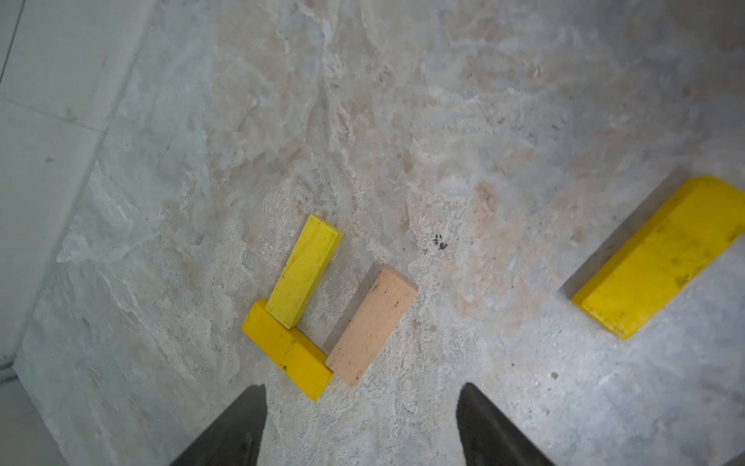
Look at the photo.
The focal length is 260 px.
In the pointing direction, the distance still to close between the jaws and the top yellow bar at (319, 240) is 119 millimeters.
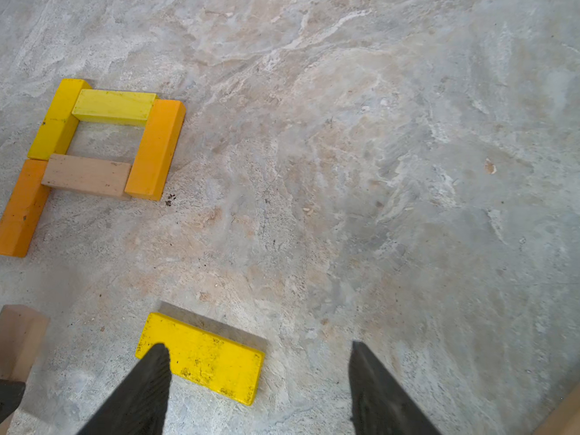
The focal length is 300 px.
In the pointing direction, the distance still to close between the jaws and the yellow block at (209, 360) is 74 millimeters.
